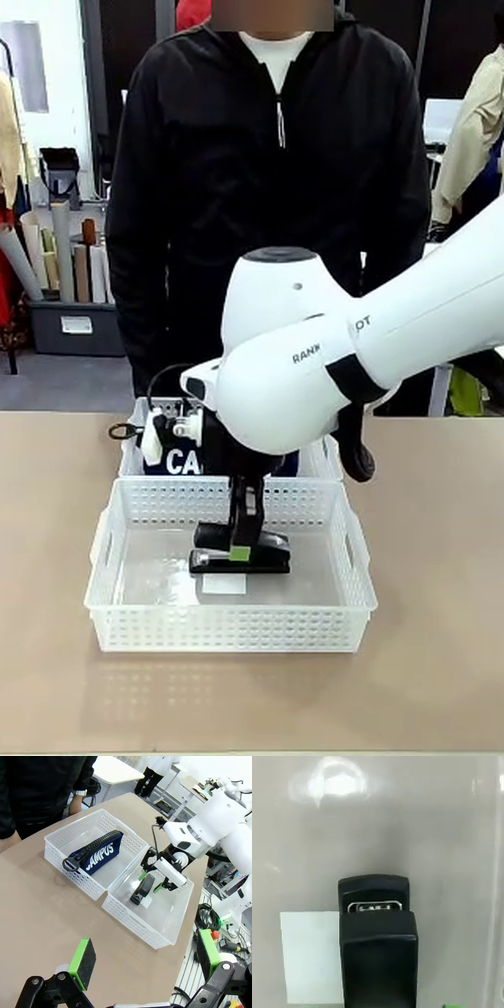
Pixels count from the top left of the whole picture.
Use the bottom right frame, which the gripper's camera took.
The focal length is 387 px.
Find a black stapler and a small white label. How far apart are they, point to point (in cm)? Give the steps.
Black stapler: at (378, 997), depth ~ 14.1 cm
Small white label: at (309, 956), depth ~ 19.0 cm
Offset across the image ~ 3.5 cm
Depth offset = 19.0 - 14.1 = 4.9 cm
Total distance = sqrt(offset across the image**2 + depth offset**2) = sqrt(3.5**2 + 4.9**2) = 6.0 cm
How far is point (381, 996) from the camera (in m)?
0.141
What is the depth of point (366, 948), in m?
0.132
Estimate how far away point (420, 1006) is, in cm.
20.1
